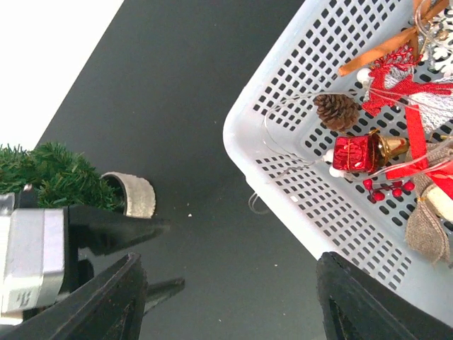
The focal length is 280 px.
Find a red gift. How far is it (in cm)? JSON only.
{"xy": [356, 154], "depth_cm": 27.1}
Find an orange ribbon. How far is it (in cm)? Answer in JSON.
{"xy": [409, 35], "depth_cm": 26.5}
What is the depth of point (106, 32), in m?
0.62
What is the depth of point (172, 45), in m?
0.49
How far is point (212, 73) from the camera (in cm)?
43.7
